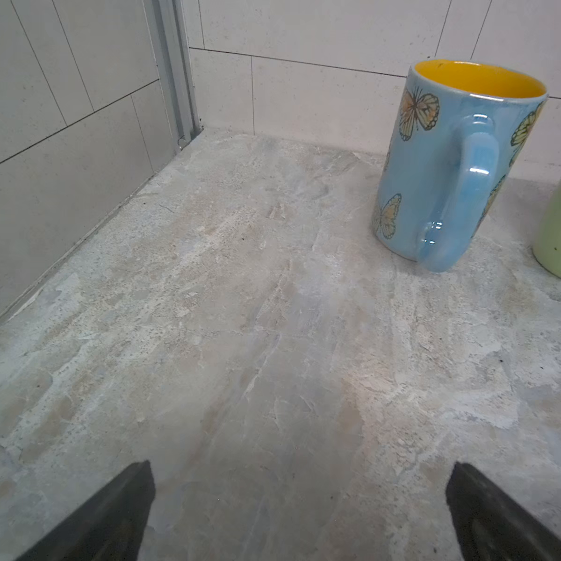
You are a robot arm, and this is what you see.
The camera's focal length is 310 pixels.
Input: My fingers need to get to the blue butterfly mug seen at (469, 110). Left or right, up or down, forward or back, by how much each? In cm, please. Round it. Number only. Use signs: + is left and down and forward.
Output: -10, -10, 14
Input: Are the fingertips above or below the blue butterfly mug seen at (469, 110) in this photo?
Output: below
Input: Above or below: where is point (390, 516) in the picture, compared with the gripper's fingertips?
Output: below
